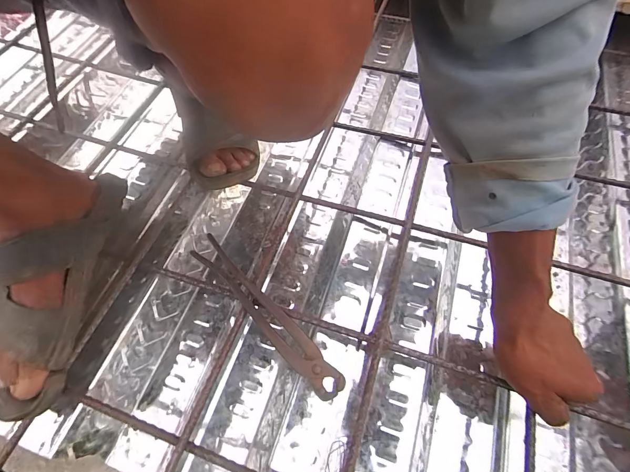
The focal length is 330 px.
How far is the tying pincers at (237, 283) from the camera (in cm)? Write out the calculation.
Endpoints: (206, 237), (345, 387)
Physical size: about 22.0 cm
Apparent size = sqrt((345 - 206)^2 + (387 - 237)^2) = 205 px
Depth = focal length * physical size / apparent size = 330 * 22.0 / 205 = 35.4 cm
